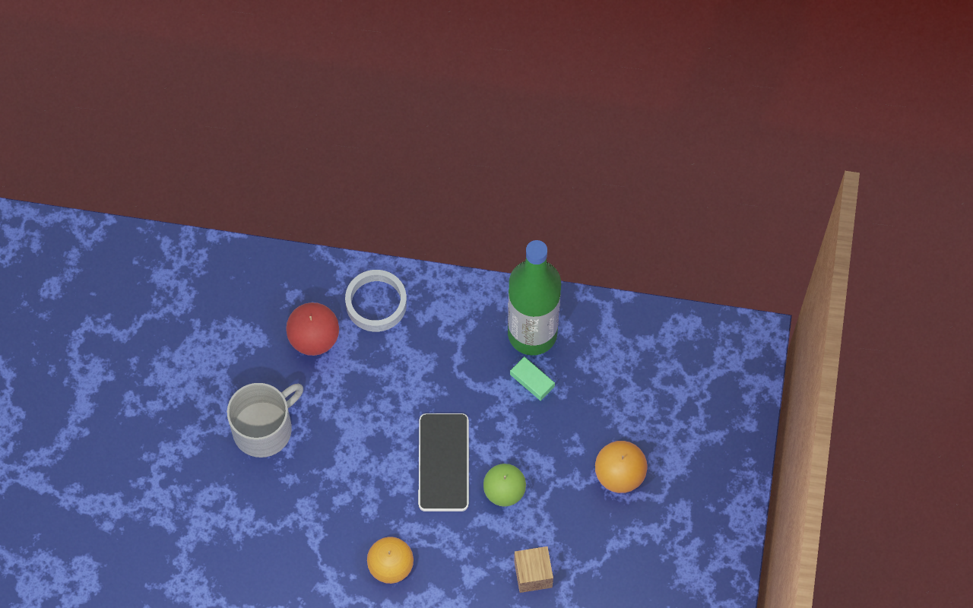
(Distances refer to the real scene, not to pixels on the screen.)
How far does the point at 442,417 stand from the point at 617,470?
0.932 feet

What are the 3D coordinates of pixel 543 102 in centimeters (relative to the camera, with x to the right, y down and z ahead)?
(11.3, -39.5, 456.6)

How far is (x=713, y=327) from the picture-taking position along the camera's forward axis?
3.543 metres

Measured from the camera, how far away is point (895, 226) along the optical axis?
14.634ft

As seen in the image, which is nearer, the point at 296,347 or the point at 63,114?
the point at 296,347

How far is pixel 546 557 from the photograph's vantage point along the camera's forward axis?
3348 mm

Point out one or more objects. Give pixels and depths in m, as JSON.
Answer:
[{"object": "mug", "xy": [261, 418], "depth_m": 3.480}, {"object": "block", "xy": [533, 569], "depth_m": 3.341}]

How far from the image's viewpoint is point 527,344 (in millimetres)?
3488

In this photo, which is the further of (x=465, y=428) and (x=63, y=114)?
(x=63, y=114)

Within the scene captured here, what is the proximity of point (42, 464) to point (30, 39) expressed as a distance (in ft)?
4.655

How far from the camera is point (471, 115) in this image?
14.946ft

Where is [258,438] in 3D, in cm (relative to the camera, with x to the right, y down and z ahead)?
(-33.3, 19.7, 338.9)

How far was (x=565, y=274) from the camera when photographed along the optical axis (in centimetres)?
442.0

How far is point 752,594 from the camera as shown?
11.077 ft

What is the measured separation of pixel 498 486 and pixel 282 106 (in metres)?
1.412

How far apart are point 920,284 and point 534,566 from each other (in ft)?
4.507

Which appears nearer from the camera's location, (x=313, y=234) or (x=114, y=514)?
(x=114, y=514)

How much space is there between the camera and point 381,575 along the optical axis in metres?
3.340
